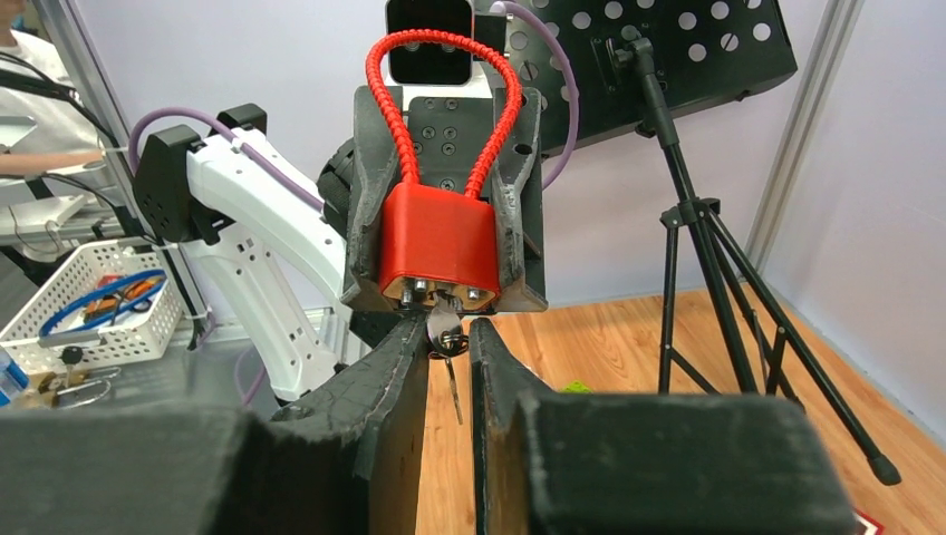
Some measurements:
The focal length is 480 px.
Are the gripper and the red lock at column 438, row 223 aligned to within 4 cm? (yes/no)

yes

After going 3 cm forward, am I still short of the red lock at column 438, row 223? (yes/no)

no

